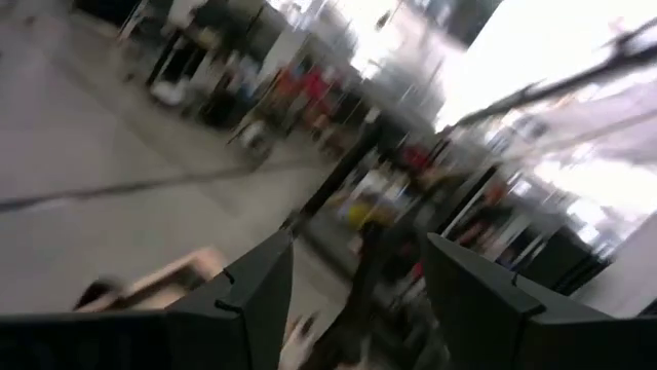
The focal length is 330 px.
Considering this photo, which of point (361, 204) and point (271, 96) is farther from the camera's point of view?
point (271, 96)

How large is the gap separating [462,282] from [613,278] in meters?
4.272

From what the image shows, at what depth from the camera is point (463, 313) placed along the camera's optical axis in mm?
79

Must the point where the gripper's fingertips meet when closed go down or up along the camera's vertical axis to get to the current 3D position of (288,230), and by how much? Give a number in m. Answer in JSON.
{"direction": "down", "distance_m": 0.124}

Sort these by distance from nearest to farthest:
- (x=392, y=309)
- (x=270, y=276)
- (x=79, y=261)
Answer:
(x=270, y=276), (x=392, y=309), (x=79, y=261)

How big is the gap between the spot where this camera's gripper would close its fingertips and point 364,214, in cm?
130.2

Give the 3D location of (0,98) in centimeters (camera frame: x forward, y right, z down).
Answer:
(226.0, -226.8, -61.4)

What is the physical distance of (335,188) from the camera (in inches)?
44.42

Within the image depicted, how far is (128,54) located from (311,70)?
262.3 cm

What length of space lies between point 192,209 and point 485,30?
3145mm

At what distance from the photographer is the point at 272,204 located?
3740mm

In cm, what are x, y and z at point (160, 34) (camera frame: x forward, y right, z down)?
(471.8, -244.7, -219.7)

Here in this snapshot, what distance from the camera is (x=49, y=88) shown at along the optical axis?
2744 mm

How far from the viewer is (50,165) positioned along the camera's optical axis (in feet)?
6.671

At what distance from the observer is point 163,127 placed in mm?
3544

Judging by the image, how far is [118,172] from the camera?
2.432 metres

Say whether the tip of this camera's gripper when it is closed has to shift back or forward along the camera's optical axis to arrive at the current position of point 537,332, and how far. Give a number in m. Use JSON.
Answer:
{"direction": "back", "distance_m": 0.054}

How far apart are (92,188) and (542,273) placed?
4.205 meters

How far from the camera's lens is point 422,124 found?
479.0 centimetres

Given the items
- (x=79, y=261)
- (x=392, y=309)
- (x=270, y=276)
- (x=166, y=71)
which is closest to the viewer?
(x=270, y=276)

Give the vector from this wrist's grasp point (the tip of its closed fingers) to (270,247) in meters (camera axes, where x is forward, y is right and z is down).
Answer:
(-0.018, -0.027, -0.003)

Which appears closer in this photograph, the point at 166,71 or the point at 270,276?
the point at 270,276

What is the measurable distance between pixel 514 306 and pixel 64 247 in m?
2.101

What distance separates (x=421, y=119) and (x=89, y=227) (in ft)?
13.561

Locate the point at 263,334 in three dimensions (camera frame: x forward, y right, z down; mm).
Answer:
(74, -15, 33)

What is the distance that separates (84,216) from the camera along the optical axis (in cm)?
187.7

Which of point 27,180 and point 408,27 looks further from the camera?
point 408,27
